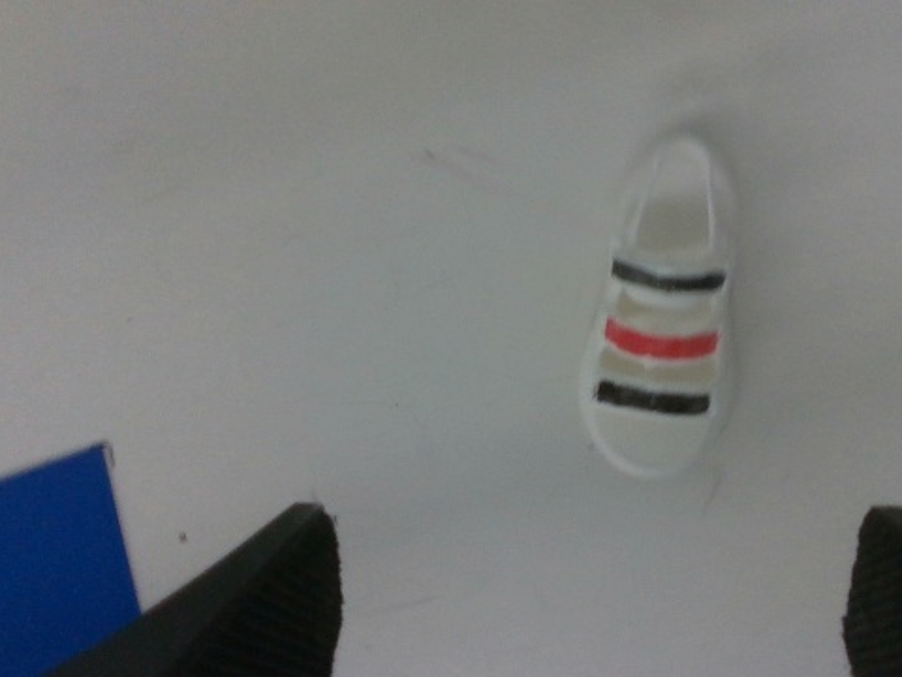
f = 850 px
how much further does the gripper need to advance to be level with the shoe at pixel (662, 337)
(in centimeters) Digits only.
17.8
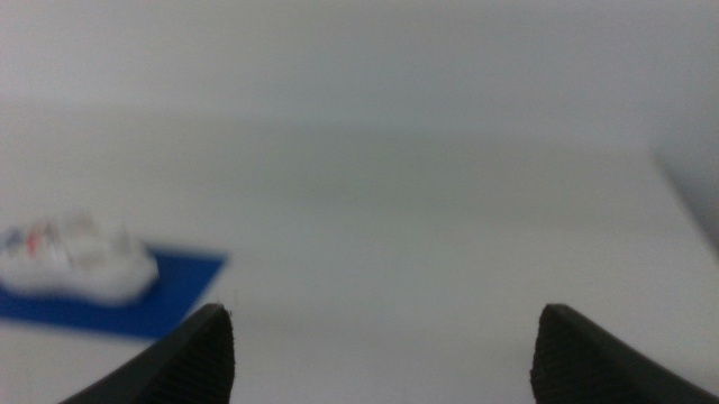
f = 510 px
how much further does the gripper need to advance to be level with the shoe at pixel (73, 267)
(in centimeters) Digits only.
22.2
